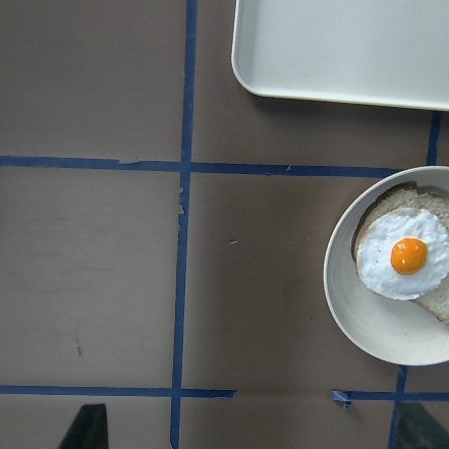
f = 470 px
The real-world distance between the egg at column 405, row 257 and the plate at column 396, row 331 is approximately 9 cm.
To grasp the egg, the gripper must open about 9 cm.
